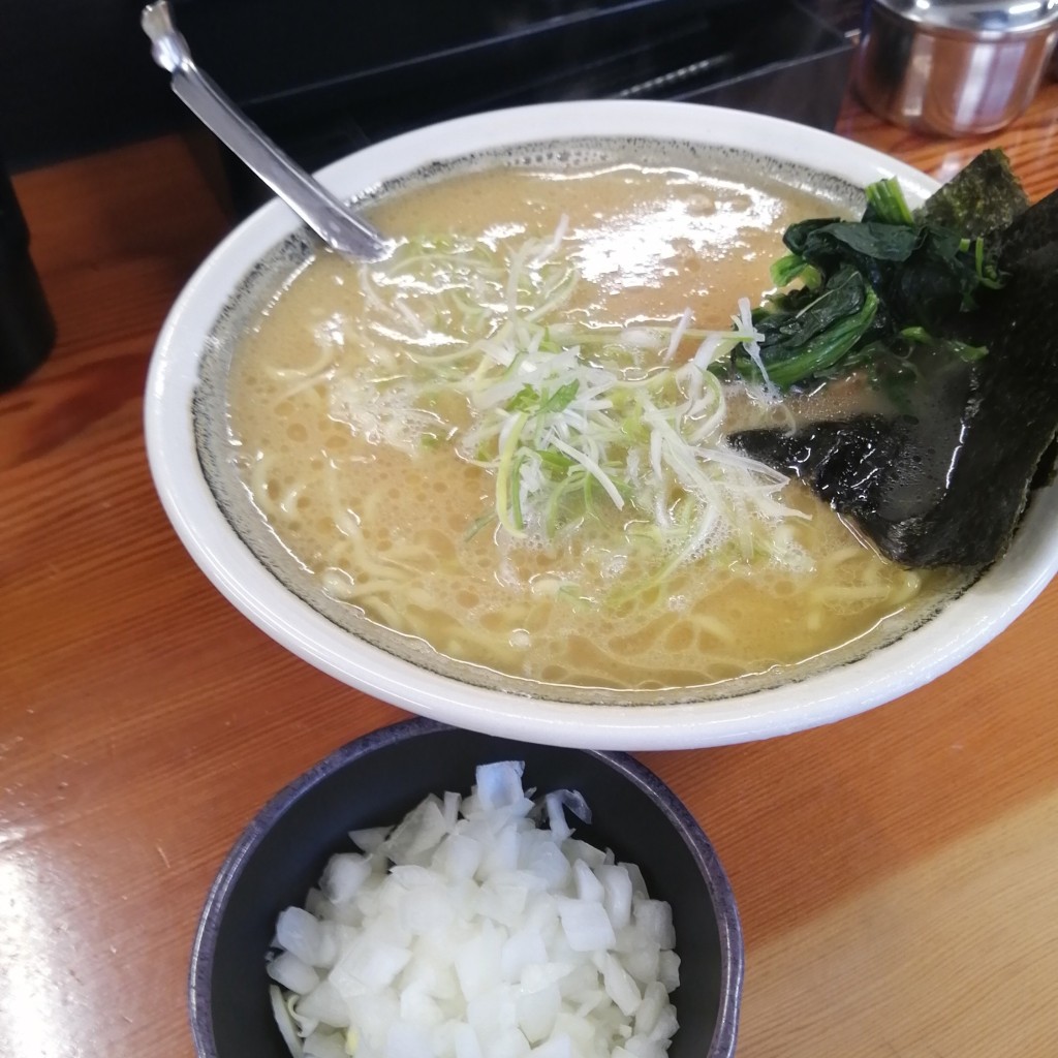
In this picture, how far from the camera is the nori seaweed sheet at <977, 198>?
380 millimeters
